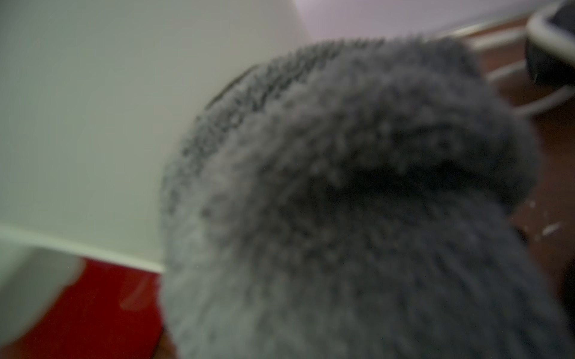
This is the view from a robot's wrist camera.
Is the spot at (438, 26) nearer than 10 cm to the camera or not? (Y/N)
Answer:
N
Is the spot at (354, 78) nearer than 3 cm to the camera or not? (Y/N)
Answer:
N
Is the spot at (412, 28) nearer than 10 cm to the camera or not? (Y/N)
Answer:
N
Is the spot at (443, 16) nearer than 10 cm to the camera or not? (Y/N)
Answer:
N
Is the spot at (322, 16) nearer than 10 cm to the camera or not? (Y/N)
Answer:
N
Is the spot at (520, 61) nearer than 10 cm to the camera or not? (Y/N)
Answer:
N
